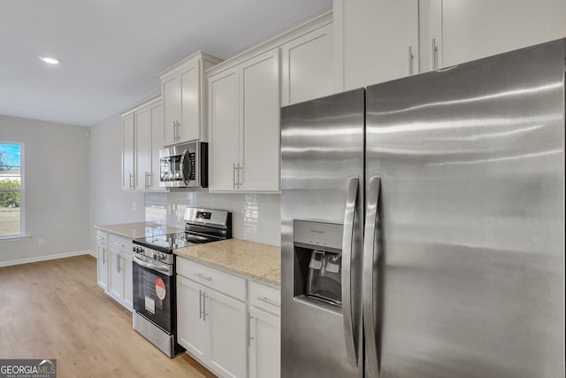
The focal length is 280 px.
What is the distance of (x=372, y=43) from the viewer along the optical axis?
139cm

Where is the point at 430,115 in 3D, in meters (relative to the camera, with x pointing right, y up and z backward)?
(0.48, 0.24, -0.92)

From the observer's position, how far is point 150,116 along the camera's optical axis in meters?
3.49

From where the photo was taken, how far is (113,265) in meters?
3.47

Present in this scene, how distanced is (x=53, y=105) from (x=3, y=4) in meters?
3.02

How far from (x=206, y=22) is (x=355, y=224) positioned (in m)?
2.00

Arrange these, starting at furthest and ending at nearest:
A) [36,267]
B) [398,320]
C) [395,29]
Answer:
1. [36,267]
2. [395,29]
3. [398,320]

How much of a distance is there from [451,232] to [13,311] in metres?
4.68

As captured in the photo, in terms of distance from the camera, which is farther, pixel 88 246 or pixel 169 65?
pixel 88 246

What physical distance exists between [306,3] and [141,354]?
3104mm

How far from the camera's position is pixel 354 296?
3.54 ft

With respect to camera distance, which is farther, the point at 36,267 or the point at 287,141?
the point at 36,267

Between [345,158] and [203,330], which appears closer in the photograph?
[345,158]

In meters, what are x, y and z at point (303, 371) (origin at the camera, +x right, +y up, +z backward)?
(0.09, -0.83, -1.30)

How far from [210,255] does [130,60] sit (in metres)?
2.18

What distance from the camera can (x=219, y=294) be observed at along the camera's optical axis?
196cm

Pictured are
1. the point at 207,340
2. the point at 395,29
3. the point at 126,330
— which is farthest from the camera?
the point at 126,330

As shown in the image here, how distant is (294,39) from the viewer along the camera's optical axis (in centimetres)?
193

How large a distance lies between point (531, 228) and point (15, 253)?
7324 millimetres

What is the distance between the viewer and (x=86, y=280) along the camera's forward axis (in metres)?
4.53

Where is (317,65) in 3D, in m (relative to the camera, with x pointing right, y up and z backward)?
(0.22, 0.78, -1.81)

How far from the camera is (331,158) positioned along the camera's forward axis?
1178 mm

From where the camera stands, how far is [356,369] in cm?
109
